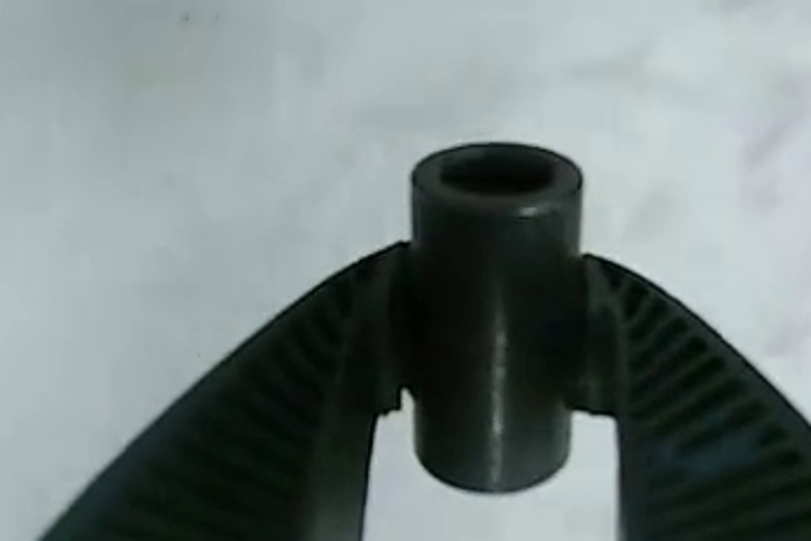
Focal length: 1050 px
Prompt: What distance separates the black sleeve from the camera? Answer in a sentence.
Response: The depth is 4.7 in.

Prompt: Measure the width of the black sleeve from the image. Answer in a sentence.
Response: I'd estimate 0.8 in.

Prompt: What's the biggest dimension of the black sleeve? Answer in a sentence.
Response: It's about 1.7 in long.

